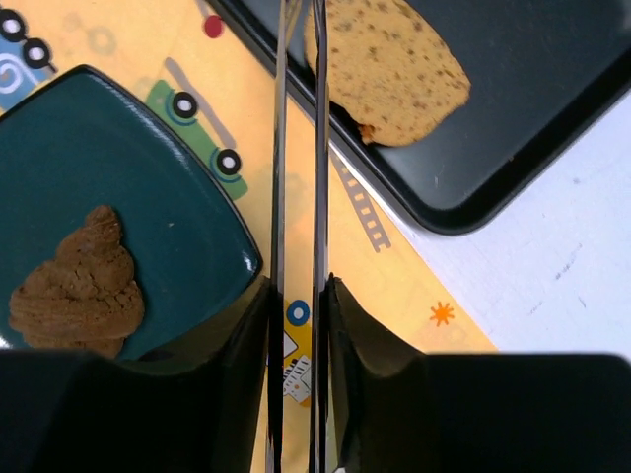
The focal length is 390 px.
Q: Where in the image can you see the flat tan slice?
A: (x=389, y=64)
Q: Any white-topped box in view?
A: No.
